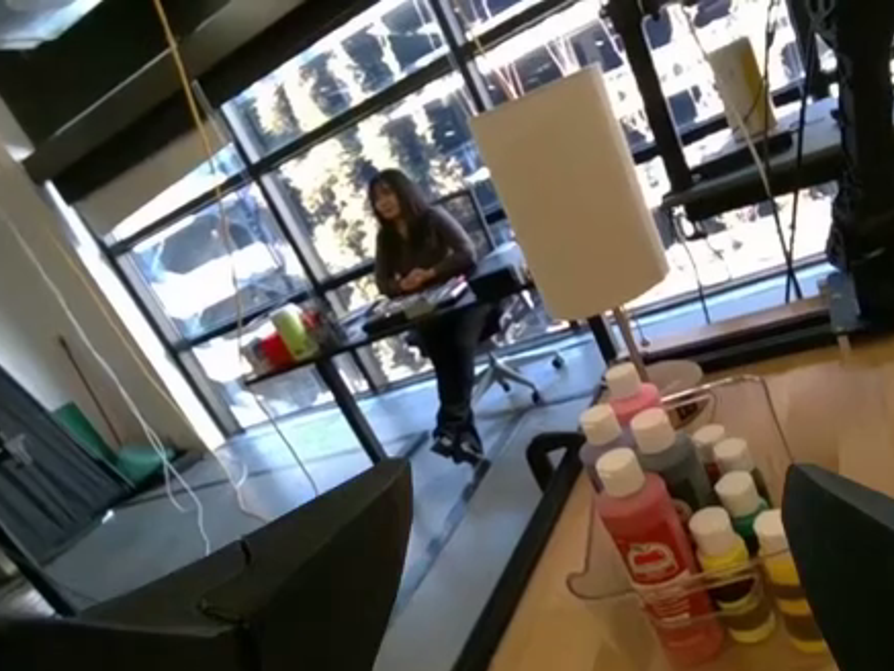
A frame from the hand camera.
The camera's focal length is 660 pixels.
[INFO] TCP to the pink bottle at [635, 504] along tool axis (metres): 0.284
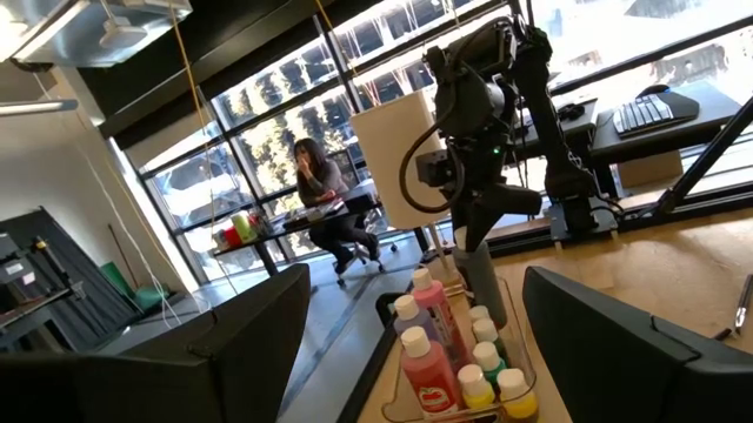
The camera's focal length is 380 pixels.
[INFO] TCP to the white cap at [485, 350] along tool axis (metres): 0.270
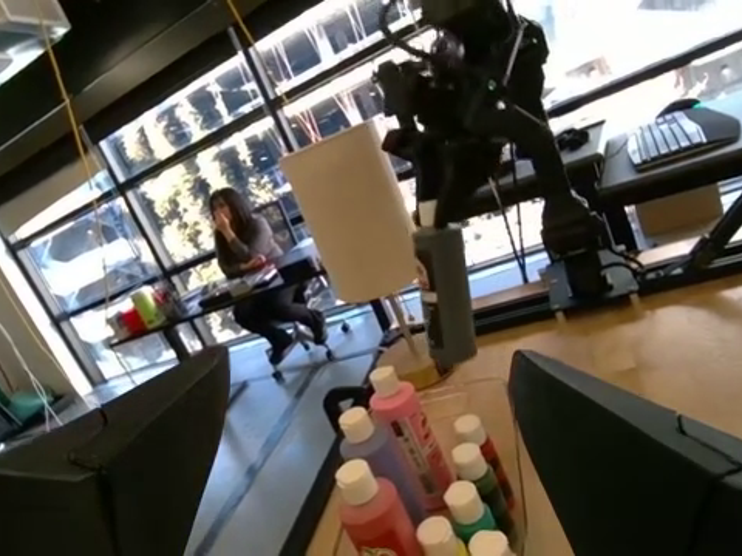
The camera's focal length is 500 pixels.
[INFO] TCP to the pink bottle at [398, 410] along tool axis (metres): 0.337
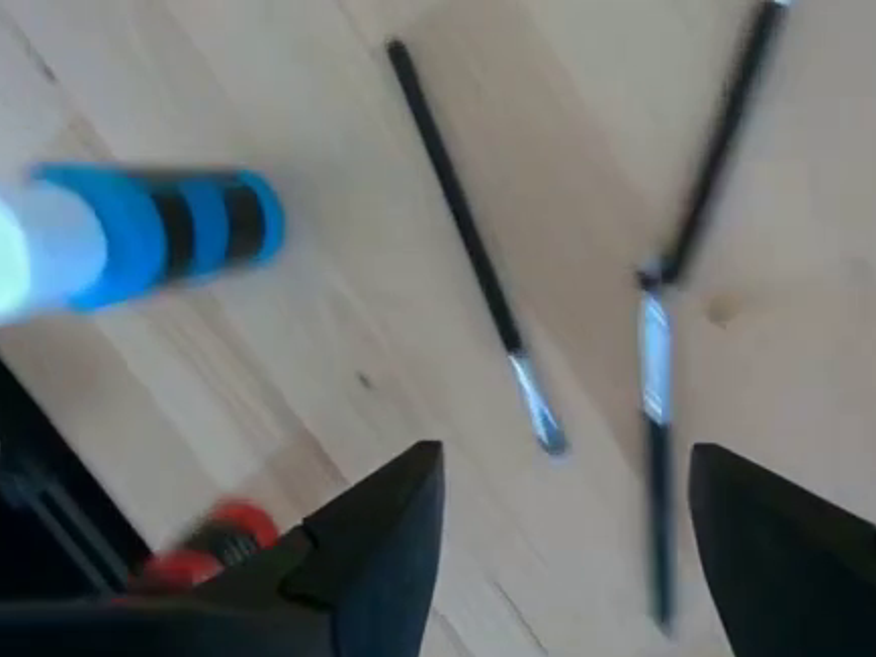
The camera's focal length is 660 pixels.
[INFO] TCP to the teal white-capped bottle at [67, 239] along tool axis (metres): 0.040
